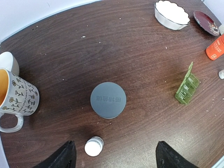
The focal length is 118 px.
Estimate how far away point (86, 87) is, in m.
0.280
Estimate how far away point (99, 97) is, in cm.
16.6
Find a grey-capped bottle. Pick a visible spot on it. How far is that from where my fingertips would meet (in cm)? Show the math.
Where the fingertips would meet: pixel (116, 148), depth ≈ 9.3 cm
Grey-capped bottle: pixel (108, 100), depth ≈ 16.5 cm
Forward = object depth − fingertip depth = 16.5 − 9.3 = 7.2 cm
Right of the fingertips ≈ -1.0 cm
Down from the fingertips ≈ -3.6 cm
Straight-line distance = √(forward² + right² + down²) = √(7.2² + (-1.0)² + (-3.6)²) = 8.1 cm
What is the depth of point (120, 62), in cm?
30.2
